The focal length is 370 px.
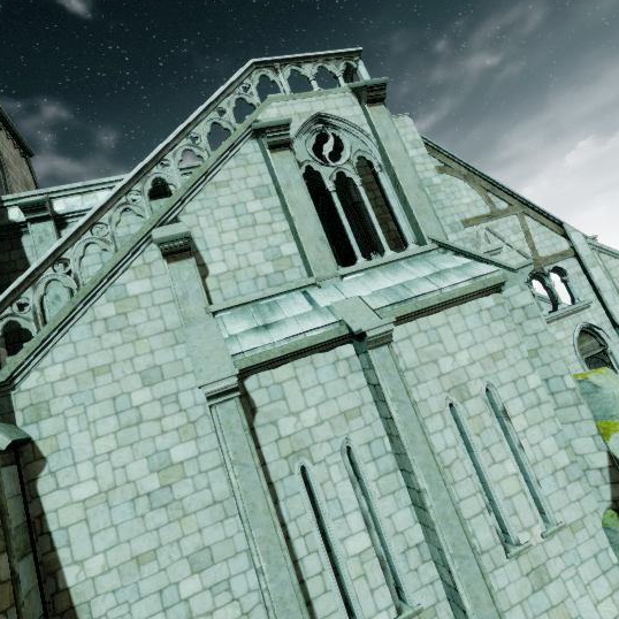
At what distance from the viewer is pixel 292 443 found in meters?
6.94

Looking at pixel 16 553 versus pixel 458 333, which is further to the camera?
pixel 458 333

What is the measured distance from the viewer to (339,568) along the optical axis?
6668 mm

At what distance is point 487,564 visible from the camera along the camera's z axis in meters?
7.25

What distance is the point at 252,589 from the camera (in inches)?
278

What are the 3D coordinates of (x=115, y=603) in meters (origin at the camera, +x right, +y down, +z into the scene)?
(-3.49, 5.27, 6.46)

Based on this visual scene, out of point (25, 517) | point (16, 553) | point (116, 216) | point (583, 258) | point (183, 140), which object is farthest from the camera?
point (583, 258)

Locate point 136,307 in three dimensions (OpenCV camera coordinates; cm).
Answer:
(-380, -4, 785)

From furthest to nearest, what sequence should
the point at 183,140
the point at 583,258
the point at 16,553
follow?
1. the point at 583,258
2. the point at 183,140
3. the point at 16,553

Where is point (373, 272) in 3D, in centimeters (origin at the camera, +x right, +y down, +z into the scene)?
(152, -91, 899)

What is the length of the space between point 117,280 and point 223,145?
4.26 meters

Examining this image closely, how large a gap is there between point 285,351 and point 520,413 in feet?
17.5

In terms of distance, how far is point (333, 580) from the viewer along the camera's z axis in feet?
21.4

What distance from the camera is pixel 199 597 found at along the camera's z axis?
681 centimetres

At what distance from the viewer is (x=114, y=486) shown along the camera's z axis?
6.91 meters

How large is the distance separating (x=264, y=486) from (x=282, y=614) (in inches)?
73.5

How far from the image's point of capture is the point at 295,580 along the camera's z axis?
586 centimetres

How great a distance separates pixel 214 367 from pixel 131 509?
324 centimetres

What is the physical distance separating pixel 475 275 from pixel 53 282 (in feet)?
35.5

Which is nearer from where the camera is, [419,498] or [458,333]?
[419,498]

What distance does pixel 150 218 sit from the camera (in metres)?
8.22

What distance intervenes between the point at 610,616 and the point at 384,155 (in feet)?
36.4
